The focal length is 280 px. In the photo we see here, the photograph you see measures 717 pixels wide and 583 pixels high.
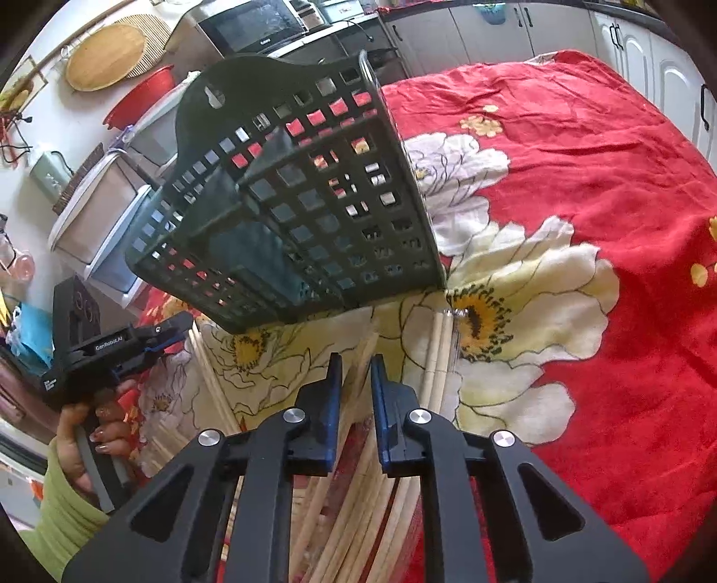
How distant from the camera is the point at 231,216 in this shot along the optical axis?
0.352 ft

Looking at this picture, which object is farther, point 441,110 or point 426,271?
point 441,110

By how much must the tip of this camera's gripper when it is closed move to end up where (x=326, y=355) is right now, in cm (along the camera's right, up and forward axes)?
(-1.8, 0.3, 2.2)

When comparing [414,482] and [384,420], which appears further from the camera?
[414,482]

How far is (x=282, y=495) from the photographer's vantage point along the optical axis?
50 mm

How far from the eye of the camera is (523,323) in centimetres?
11.5

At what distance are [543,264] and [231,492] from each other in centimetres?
15.6

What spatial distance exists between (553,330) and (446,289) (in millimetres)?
62

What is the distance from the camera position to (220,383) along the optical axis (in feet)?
0.614

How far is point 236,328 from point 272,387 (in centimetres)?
6.0

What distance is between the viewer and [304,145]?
0.270 ft

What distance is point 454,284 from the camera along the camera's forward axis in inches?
5.58

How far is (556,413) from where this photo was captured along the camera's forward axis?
88 mm

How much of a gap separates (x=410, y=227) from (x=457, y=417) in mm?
87

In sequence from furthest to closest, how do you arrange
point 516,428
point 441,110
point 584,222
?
point 441,110 → point 584,222 → point 516,428

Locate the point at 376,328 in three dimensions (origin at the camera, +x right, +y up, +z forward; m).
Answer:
(0.011, -0.017, 0.144)

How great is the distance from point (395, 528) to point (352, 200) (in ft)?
0.468

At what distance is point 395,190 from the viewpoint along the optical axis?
0.097 metres

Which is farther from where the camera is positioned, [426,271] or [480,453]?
[426,271]

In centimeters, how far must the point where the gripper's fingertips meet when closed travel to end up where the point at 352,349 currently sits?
1.8

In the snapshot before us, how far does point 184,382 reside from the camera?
210mm

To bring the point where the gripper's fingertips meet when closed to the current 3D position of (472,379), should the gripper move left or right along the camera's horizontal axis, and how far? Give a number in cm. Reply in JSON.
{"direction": "right", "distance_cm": 5.3}

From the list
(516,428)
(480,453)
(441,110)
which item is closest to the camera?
(480,453)

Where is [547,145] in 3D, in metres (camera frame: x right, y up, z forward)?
(0.154, 0.120, 0.157)

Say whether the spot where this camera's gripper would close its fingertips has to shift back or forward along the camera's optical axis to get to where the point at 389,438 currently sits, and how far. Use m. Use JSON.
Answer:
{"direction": "back", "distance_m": 0.057}

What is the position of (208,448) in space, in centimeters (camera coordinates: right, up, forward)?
(-4.1, -4.3, 6.0)

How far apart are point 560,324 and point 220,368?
22.8 centimetres
